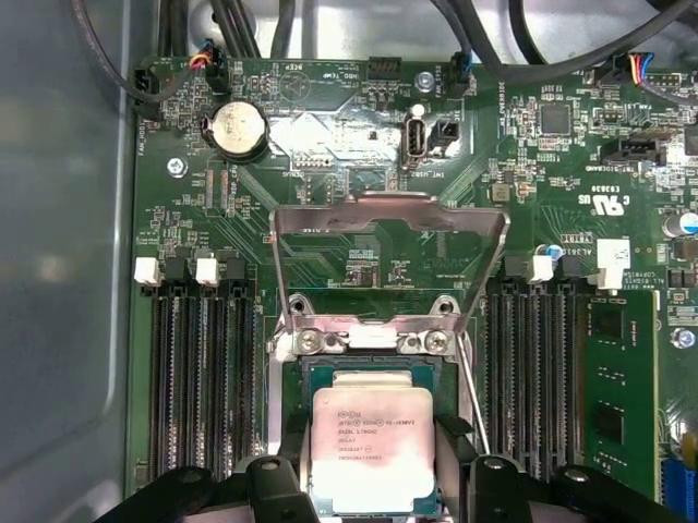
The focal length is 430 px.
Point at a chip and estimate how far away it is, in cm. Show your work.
Position in the image: (553, 114)
Endpoints: (541, 119), (569, 119)
Span in pixels = 569 − 541 = 28 px
Real span ≈ 1.1 cm
Depth = focal length × real span / span in pixels = 430 × 1.1 / 28 = 16.9 cm
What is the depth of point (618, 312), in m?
0.14
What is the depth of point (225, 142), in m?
0.16
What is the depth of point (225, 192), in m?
0.16
